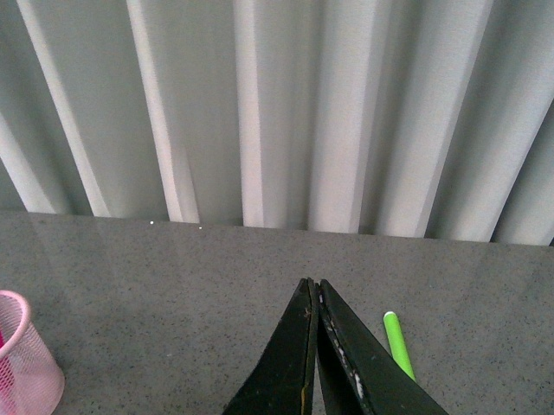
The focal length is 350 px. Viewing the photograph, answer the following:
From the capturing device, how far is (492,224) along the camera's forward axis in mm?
514

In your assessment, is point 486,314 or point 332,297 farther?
point 486,314

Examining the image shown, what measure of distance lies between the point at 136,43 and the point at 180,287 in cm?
30.3

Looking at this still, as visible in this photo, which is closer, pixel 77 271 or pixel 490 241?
pixel 77 271

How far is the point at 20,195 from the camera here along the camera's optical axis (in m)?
0.574

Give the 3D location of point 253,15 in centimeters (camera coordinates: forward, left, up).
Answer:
(36.9, 2.6, 21.1)

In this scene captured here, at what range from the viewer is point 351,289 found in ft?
1.450

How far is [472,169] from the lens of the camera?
0.489 m

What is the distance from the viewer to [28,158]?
20.40 inches

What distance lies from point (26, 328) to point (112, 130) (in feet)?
1.061

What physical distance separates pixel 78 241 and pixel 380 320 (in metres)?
0.447

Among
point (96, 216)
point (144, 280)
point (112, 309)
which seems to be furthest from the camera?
point (96, 216)

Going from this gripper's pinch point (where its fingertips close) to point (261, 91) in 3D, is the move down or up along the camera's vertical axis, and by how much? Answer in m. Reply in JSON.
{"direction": "up", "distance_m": 0.169}

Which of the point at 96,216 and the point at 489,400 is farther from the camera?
the point at 96,216

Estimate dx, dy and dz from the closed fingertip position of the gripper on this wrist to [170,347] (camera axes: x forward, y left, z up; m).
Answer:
(0.265, 0.121, -0.122)

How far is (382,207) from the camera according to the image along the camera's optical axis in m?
0.541

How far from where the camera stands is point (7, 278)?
45.6cm

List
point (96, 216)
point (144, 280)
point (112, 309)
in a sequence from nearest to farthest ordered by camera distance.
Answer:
1. point (112, 309)
2. point (144, 280)
3. point (96, 216)

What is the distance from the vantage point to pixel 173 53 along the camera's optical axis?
426mm

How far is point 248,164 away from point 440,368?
13.03 inches

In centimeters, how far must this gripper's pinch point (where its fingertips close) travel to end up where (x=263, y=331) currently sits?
30.4

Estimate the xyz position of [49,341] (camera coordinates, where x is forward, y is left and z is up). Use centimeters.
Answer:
(37.0, 24.7, -14.1)

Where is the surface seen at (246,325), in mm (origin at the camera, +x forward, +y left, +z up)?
(390, 35, -129)

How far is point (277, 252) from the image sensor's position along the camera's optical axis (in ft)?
1.660

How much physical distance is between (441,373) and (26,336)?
0.371m

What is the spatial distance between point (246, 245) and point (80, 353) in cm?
24.6

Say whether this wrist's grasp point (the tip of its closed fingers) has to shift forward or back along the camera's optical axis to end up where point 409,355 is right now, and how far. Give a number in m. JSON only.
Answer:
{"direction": "forward", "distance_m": 0.257}
